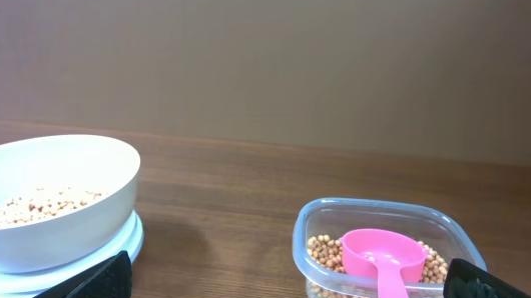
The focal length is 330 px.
[request] What planar nudge makes the fingers point straight at the scale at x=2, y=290?
[reply] 23.0cm to the left; 13.5cm down
[request] Relative move from jaws to the container at x=343, y=294?
[reply] 4.2cm to the right; 13.7cm down; 11.6cm forward
[request] Relative to where the hand is now, is the bowl at x=82, y=161 left or right?
[reply] left
[request] Checking alignment with the pink plastic scoop: does the arm go left or right?
[reply] right
[request] Looking at this photo, what's the depth of the pink plastic scoop?
[reply] 26.1cm
